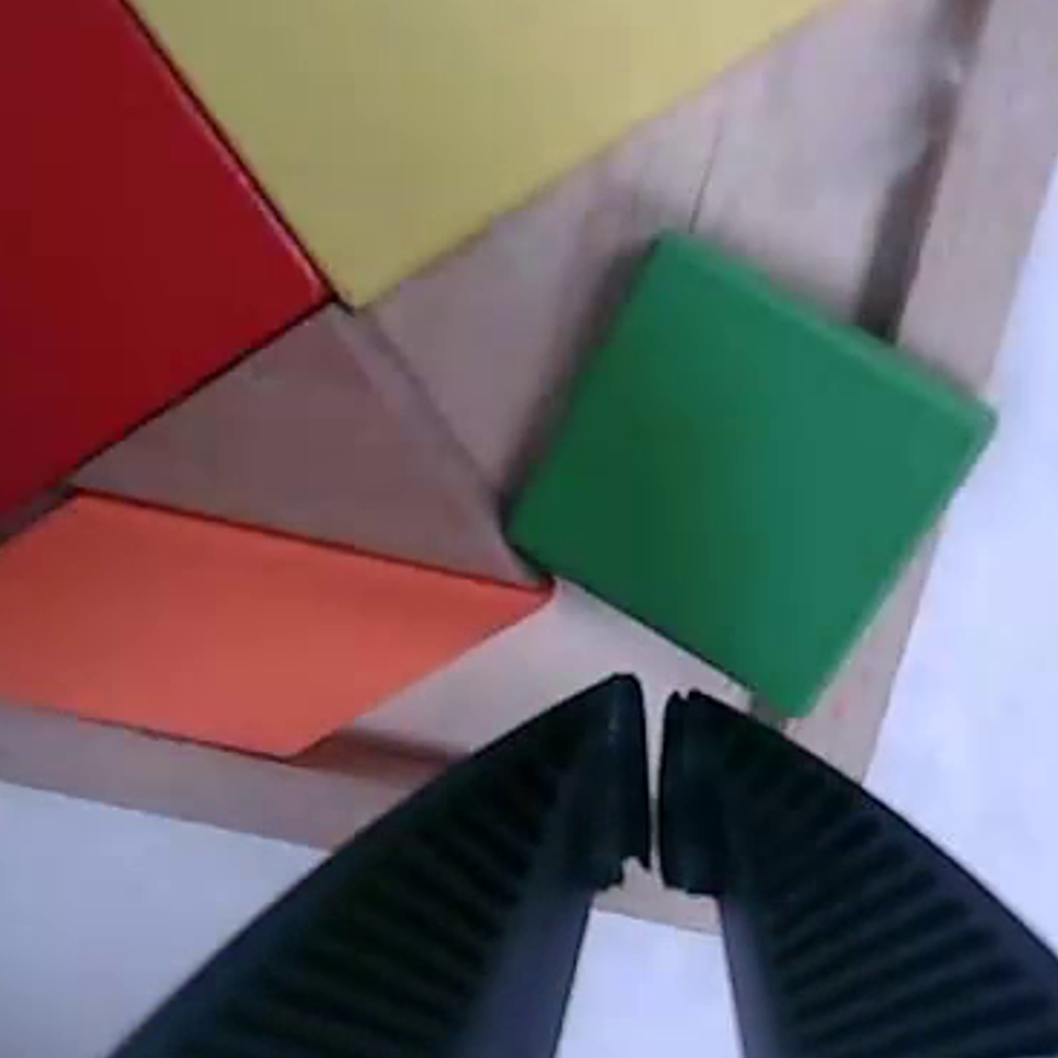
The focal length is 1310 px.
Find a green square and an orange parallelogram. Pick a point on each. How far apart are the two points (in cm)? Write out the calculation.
Green square: pixel (750, 474), depth ≈ 13.4 cm
Orange parallelogram: pixel (188, 624), depth ≈ 14.2 cm
Difference in the image plane ≈ 6.2 cm
Depth difference = 14.2 − 13.4 = 0.8 cm
Distance = √(difference in the image plane² + depth difference²) = √(6.2² + 0.8²) = 6.3 cm
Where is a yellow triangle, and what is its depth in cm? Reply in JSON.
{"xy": [508, 12], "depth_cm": 12.1}
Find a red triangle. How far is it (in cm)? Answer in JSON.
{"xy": [18, 220], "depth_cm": 12.6}
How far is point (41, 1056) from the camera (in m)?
0.171
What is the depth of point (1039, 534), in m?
0.144
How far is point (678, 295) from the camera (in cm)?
12.9
